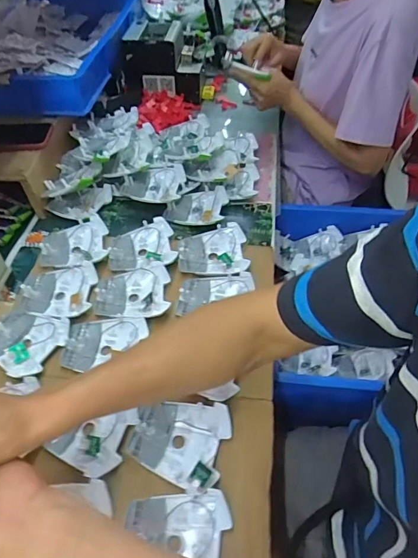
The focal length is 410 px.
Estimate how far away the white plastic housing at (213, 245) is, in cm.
66.4
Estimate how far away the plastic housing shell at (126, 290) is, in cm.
61.4
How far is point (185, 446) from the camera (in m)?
0.464
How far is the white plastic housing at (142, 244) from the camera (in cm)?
67.1
